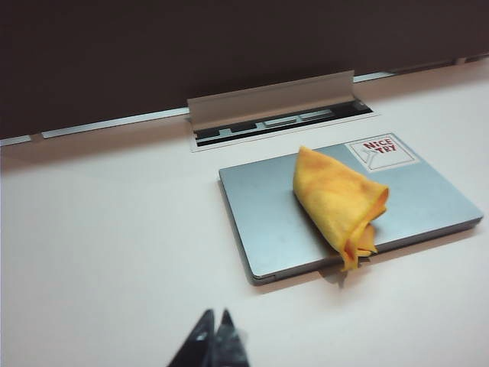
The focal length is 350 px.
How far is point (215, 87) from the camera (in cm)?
73.7
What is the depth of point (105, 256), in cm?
47.6
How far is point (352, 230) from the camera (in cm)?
39.0
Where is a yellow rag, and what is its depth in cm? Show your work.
Pixel: (340, 200)
Edges: (316, 151), (374, 242)
Span in the image = sqrt((374 - 316)^2 + (242 - 151)^2) = 108 px
Actual span: about 14.2 cm
Distance = focal length * actual span / span in the image = 350 * 14.2 / 108 = 46.0 cm
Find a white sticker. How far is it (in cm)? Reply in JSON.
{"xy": [380, 150], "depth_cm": 58.8}
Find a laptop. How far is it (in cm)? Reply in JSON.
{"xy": [271, 222], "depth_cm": 47.6}
